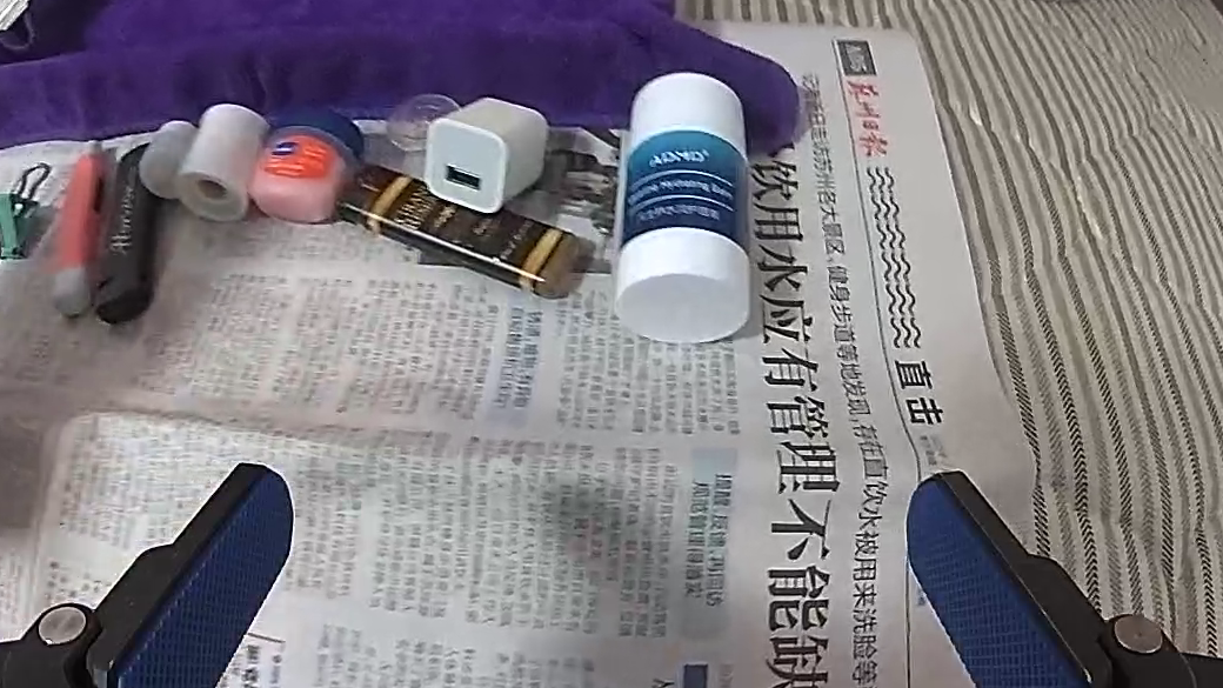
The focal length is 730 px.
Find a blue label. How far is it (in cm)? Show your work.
Position in the image: (688, 212)
Endpoints: (627, 185), (742, 189)
Size in the image = √((742 − 627)² + (189 − 185)²) = 115 px
Real size ≈ 3.2 cm
Distance = focal length × real size / size in the image = 730 × 3.2 / 115 = 20.3 cm
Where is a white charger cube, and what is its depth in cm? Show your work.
Position in the image: (478, 167)
Endpoints: (426, 140), (542, 169)
Size in the image = √((542 − 426)² + (169 − 140)²) = 120 px
Real size ≈ 3.7 cm
Distance = focal length × real size / size in the image = 730 × 3.7 / 120 = 22.5 cm
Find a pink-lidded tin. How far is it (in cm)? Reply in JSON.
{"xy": [296, 173], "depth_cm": 22.0}
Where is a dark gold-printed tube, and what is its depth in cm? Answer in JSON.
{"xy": [468, 236], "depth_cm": 21.4}
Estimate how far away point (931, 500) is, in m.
0.097
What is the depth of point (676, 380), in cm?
19.4
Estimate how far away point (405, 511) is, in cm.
16.6
